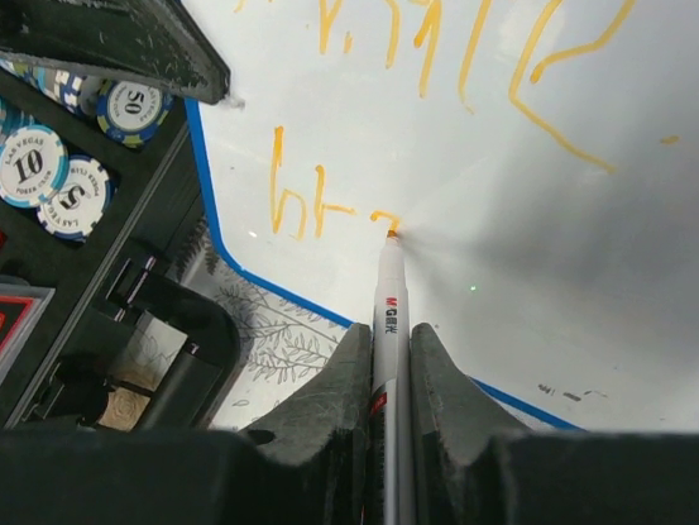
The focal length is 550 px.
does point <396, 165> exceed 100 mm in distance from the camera yep
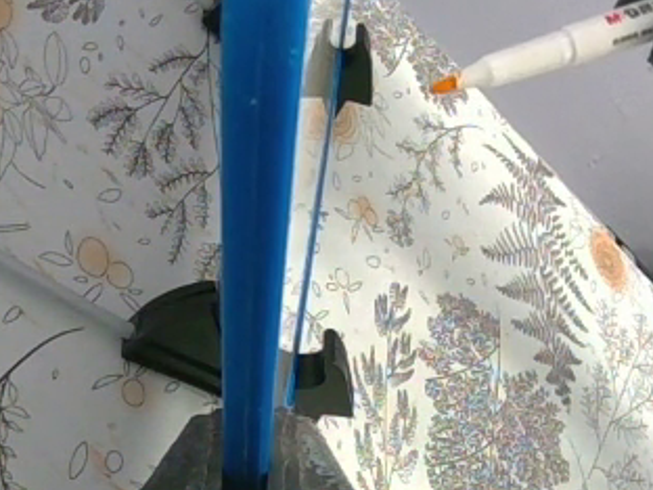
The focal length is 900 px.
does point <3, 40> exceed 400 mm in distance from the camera nope
